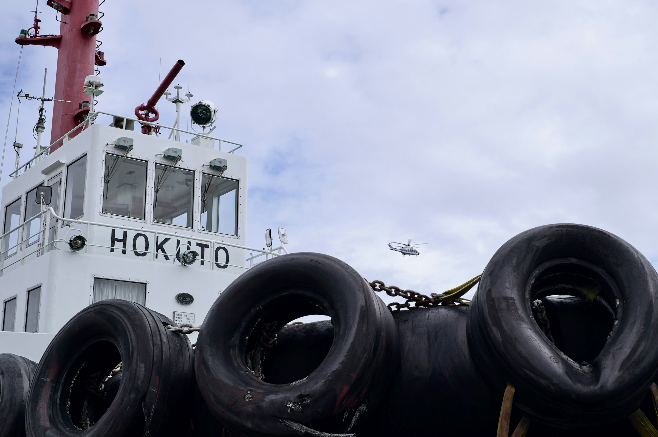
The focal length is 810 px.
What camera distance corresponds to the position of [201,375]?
13.2 ft

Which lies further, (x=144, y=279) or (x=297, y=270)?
(x=144, y=279)

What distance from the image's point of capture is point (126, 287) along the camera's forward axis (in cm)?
1156

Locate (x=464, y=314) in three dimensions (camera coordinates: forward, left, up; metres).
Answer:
(4.21, -0.71, -0.50)

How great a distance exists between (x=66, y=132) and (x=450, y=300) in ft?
41.4

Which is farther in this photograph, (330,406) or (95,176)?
(95,176)

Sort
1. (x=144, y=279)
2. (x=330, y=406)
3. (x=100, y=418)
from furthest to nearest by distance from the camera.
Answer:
1. (x=144, y=279)
2. (x=100, y=418)
3. (x=330, y=406)

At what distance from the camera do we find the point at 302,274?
4.11 meters

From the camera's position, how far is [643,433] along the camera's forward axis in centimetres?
368

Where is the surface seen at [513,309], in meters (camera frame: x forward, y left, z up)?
(3.57, -0.82, -0.41)

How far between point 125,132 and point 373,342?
1009 centimetres

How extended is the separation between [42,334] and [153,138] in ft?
13.3

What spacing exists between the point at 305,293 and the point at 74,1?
48.1ft

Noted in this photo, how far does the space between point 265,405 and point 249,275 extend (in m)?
0.75

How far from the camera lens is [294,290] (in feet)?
13.7

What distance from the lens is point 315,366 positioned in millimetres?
4205

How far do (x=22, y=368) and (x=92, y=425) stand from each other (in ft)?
4.39

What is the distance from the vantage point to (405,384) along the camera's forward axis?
13.3ft

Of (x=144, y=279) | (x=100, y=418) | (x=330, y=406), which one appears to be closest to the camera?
(x=330, y=406)

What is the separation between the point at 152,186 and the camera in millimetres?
12909

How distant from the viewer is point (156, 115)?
15227mm

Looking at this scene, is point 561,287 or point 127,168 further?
point 127,168

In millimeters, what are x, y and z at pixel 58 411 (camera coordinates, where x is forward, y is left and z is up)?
(4762, 1539, -1098)
